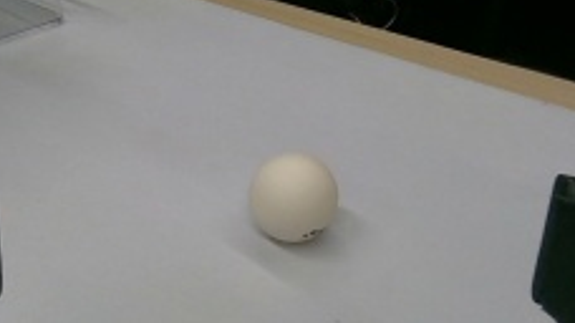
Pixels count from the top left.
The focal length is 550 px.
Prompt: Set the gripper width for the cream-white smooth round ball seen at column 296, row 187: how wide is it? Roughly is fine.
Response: Around 4 cm across.

